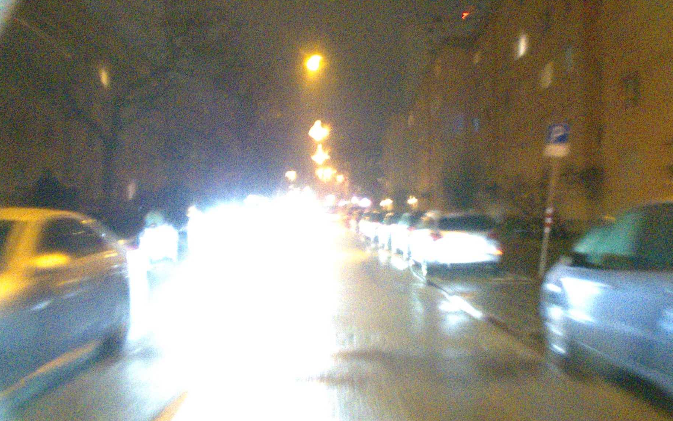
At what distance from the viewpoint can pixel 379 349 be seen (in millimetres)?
6764

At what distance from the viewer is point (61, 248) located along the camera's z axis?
5.63 metres

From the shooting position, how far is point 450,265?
13.5m

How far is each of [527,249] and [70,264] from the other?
10450 millimetres

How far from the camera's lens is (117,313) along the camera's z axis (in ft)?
20.0

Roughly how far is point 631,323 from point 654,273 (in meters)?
0.50

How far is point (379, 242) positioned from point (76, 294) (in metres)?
25.1

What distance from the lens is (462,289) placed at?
13482 millimetres

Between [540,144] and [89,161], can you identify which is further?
[89,161]

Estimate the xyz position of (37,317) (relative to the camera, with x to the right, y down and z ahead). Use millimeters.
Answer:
(-2187, 750, 4421)

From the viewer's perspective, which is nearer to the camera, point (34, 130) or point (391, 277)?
point (391, 277)

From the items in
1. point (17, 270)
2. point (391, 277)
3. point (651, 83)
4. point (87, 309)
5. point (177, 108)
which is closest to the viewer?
point (17, 270)

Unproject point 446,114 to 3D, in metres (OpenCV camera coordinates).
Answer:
(9.78, -8.13, 53.13)

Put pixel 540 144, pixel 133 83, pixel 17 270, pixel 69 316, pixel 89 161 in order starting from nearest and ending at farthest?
pixel 17 270
pixel 69 316
pixel 540 144
pixel 133 83
pixel 89 161

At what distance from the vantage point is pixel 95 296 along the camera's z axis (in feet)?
18.0

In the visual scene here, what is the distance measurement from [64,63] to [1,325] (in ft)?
74.0

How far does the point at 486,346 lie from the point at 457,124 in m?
48.0

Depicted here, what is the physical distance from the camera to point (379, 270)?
15.6 m

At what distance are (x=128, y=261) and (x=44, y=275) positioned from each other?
173 centimetres

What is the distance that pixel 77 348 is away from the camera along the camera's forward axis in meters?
5.09

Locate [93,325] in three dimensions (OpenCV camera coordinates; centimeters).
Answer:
(-217, 98, 538)

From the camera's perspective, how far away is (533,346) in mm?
6846
